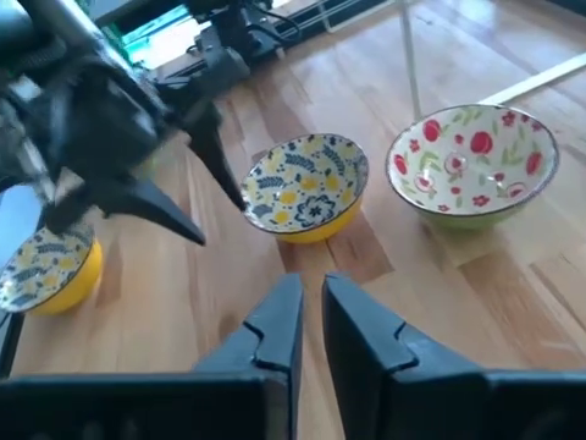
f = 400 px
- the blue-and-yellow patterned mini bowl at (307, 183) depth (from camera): 15.7 inches
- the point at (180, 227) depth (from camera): 12.2 inches
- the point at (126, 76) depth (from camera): 9.8 inches
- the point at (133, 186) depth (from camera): 11.2 inches
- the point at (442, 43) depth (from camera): 20.3 inches
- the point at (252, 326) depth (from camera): 2.8 inches
